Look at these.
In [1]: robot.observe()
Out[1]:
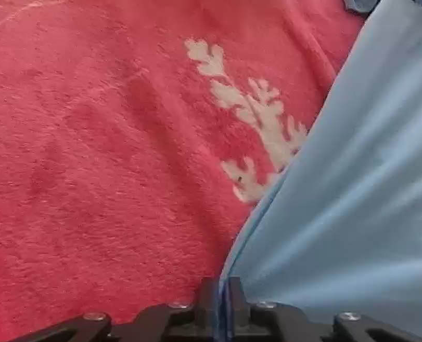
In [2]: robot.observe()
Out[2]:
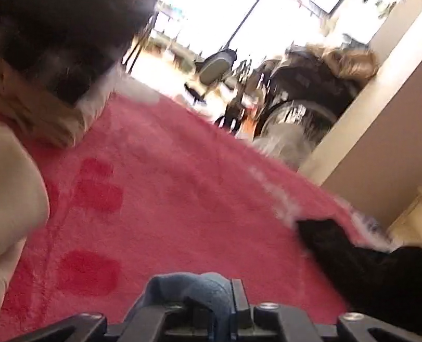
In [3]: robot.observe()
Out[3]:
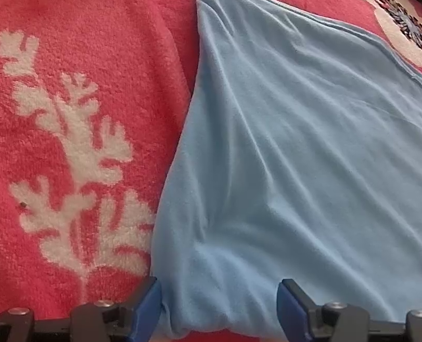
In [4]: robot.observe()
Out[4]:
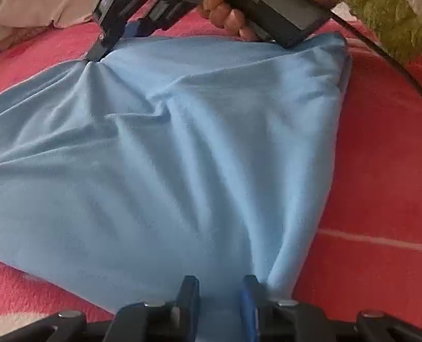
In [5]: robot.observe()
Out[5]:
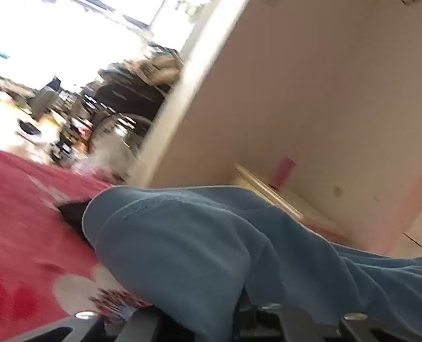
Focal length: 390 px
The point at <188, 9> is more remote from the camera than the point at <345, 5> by seventy-seven centimetres.
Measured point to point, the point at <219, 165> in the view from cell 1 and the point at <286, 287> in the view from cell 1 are eight centimetres apart.
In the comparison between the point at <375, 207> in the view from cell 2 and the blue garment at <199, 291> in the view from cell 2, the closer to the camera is the blue garment at <199, 291> in the view from cell 2.
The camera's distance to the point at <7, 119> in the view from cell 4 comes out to twenty-seven centimetres.
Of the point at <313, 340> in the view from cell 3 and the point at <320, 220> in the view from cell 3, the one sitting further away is the point at <320, 220> in the view from cell 3.
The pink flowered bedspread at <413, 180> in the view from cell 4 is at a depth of twenty centimetres.
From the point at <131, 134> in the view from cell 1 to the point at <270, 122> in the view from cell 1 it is eight centimetres.
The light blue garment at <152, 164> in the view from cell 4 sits twenty-one centimetres from the camera.
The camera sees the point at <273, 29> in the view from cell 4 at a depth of twenty-seven centimetres.
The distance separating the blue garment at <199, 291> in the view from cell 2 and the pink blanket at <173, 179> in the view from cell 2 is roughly thirty-one centimetres.
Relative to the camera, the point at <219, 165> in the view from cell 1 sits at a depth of twenty centimetres.
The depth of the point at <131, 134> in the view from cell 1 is twenty centimetres.
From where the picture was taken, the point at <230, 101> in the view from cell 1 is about twenty-three centimetres away.
